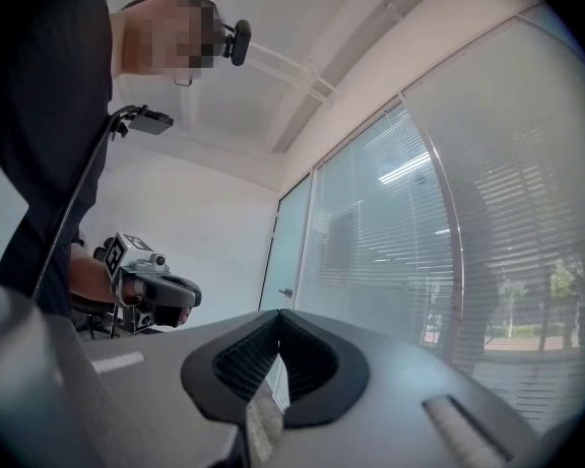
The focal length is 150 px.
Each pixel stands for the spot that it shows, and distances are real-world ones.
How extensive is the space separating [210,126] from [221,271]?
218.5 centimetres

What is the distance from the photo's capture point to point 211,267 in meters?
1.635

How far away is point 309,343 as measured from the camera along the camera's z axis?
0.068 m

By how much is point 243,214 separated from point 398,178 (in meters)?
1.724

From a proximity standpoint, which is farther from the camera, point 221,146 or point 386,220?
point 221,146

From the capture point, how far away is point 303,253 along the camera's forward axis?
1.244m

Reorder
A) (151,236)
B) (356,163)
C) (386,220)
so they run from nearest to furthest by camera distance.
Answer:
1. (386,220)
2. (356,163)
3. (151,236)

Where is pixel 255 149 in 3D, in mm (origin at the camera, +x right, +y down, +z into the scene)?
(-569, -1336, 2200)

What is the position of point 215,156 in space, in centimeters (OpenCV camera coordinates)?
(-107.4, -110.6, 189.1)

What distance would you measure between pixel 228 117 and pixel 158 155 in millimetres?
1126

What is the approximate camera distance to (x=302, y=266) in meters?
1.214

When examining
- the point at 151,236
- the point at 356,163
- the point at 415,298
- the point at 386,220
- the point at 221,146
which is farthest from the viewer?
the point at 221,146

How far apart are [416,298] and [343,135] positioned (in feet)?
3.957

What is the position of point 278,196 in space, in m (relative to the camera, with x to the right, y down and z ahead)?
(-0.198, -0.553, 2.204)

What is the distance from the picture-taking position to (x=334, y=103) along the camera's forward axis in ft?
4.451

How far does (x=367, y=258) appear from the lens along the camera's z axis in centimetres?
72.6

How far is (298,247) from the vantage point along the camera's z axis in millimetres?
1368

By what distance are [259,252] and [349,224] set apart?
1328 mm

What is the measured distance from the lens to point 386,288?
588mm

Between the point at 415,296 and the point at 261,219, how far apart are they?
1838mm

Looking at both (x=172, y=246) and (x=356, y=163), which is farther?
(x=172, y=246)

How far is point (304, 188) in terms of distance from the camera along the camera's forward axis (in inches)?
61.18

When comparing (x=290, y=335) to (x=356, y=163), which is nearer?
(x=290, y=335)
